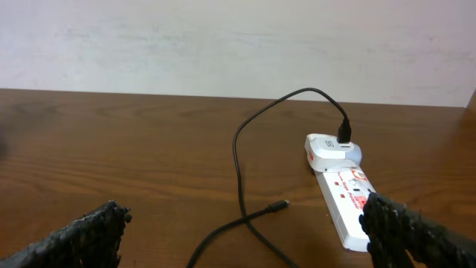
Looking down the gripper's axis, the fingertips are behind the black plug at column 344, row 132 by 235 mm.
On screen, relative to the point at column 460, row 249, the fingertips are higher.
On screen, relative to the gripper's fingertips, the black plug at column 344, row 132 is higher.
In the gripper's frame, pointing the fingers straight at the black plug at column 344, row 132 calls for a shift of 151 mm to the right and 69 mm down.
